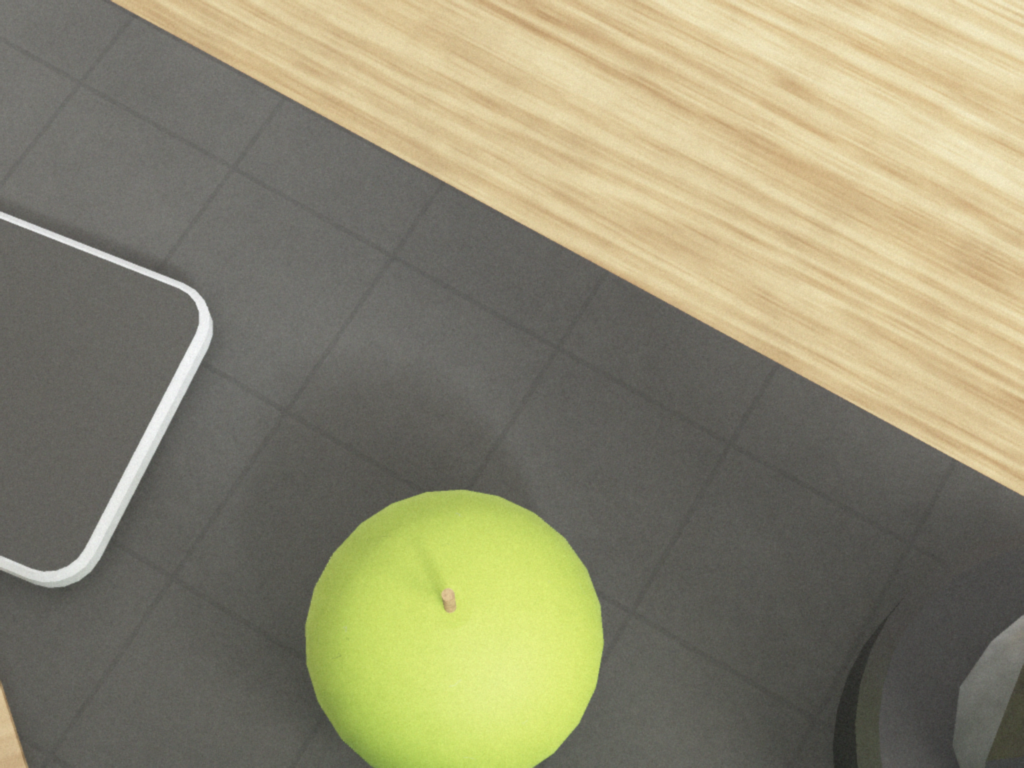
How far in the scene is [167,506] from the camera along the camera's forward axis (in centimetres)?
40.7

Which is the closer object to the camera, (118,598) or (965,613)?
(965,613)

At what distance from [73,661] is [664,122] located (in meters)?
0.87

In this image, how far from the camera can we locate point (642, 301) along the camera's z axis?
42.5 centimetres

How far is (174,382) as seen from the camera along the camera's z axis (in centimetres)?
40.7

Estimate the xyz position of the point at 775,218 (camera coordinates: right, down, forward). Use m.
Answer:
(0.177, -0.111, 1.176)

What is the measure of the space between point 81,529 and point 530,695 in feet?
0.38

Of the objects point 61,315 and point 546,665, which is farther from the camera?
point 61,315

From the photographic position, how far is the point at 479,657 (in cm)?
33.8

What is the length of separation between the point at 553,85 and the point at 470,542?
897 millimetres

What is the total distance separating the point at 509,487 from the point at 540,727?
0.250 ft

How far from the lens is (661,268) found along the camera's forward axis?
116.3cm

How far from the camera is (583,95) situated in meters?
1.21

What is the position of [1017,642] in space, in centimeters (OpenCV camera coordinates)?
(9.1, 4.7, 31.6)

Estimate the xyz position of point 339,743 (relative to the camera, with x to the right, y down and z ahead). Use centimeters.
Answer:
(-3.8, 7.9, 38.8)

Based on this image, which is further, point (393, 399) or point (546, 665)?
point (393, 399)

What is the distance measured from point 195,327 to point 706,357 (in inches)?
4.77

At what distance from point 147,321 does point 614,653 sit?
133mm

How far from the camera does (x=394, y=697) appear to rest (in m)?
0.34

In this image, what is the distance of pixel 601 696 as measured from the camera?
0.39 metres

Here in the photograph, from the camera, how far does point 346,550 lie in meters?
0.36
